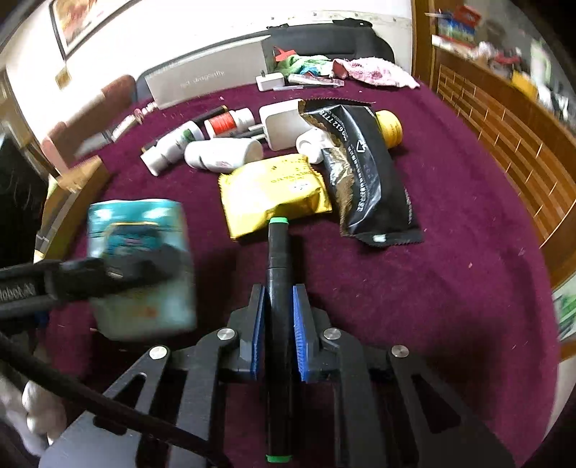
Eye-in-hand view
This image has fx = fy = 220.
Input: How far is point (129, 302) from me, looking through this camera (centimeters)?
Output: 9.8 cm.
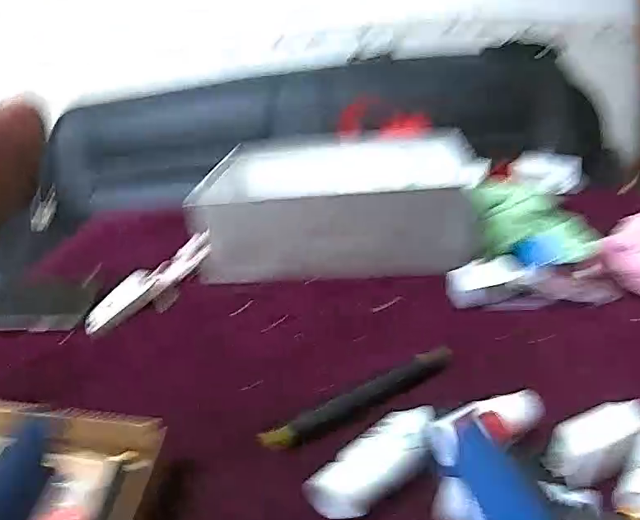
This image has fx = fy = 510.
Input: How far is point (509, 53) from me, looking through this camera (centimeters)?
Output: 144.6 cm.
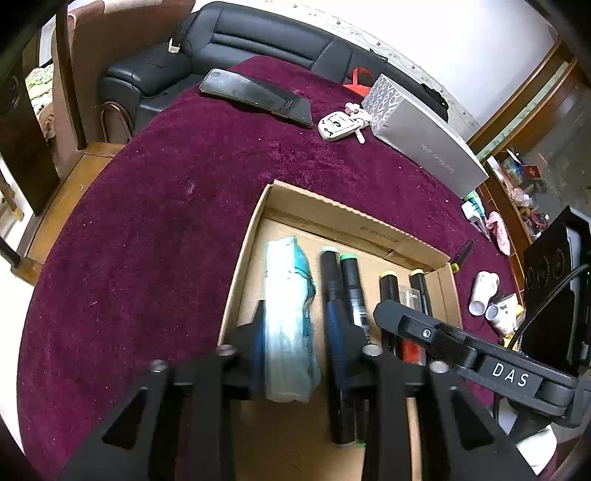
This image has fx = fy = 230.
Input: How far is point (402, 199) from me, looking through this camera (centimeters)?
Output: 28.4 cm.
